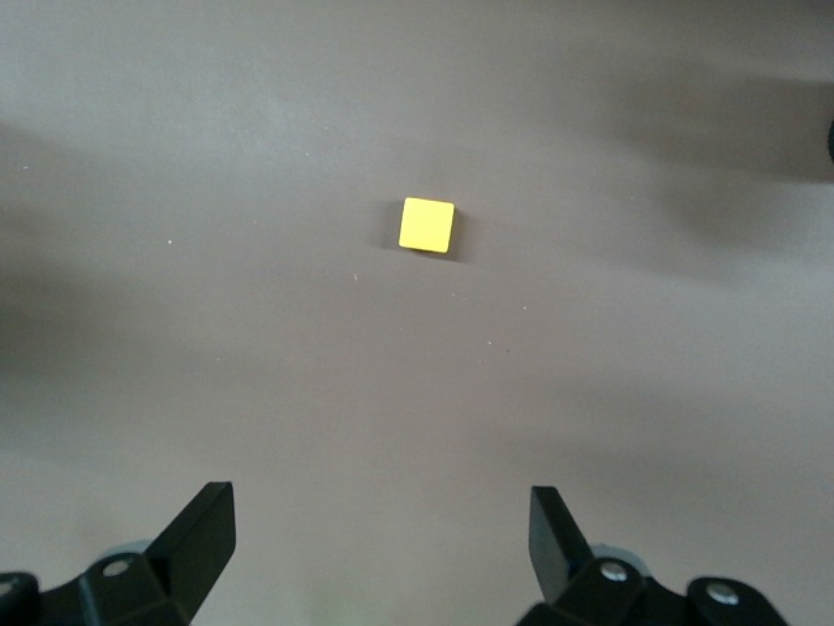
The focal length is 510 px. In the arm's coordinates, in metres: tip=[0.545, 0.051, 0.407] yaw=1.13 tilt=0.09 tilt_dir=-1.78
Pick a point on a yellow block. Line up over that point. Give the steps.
Yellow block: pixel (426, 218)
Spot straight below the gripper: (440, 318)
Gap right in the image ≈ -0.011 m
Gap up in the image ≈ 0.109 m
Image right, in the arm's axes = (cos(yaw), sin(yaw)) = (cos(1.13), sin(1.13)) = (0.427, 0.904)
Image up, in the arm's axes = (-sin(yaw), cos(yaw)) = (-0.904, 0.427)
Move = gap right × image right + gap up × image up = -0.011 × (0.427, 0.904) + 0.109 × (-0.904, 0.427) = (-0.103, 0.037) m
Goal = tip + move = (0.545, 0.051) + (-0.103, 0.037) = (0.442, 0.088) m
Distance to move = √((-0.103)² + 0.037²) = 0.109 m
Already lined up (within 0.02 m)? 0.109 ≥ 0.02, so no
